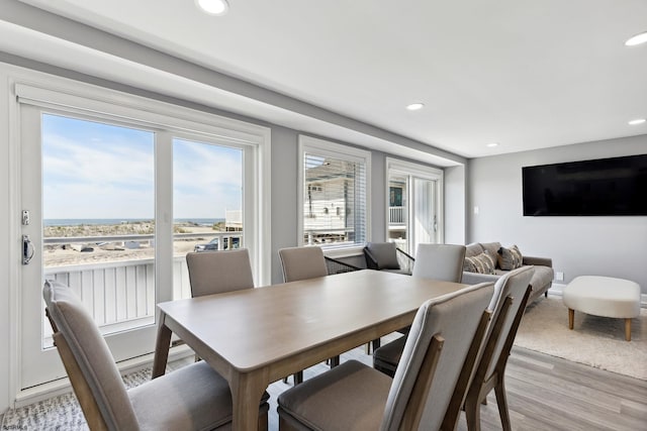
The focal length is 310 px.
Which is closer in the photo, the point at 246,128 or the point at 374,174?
the point at 246,128

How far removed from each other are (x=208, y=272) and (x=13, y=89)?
1588 millimetres

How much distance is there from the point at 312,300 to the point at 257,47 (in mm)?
1645

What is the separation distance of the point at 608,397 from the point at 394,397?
2.22 meters

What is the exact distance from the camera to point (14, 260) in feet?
6.22

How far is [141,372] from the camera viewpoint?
2371 mm

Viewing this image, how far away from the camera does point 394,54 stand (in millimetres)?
2119

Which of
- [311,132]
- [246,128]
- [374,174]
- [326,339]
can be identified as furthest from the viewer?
[374,174]

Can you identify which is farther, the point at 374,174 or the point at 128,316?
the point at 374,174

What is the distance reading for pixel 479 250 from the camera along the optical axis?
13.8ft

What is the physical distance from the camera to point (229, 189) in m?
3.07

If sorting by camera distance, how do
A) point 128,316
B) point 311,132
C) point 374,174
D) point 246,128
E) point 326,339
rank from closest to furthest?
point 326,339 → point 128,316 → point 246,128 → point 311,132 → point 374,174

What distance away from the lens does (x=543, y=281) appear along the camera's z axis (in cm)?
390

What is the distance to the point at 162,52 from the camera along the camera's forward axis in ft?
6.78

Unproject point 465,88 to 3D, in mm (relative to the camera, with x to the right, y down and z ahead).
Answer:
(1231, -1104, 2688)

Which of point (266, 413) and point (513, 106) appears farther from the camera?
point (513, 106)

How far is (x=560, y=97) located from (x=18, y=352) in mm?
4654

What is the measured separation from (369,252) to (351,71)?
237 centimetres

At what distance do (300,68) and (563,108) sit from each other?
2786 mm

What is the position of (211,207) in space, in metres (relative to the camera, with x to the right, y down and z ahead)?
(-1.06, -0.08, 2.94)

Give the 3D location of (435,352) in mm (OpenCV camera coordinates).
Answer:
(293, 361, 814)

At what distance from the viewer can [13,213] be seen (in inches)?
74.6

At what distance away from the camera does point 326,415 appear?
3.71 feet
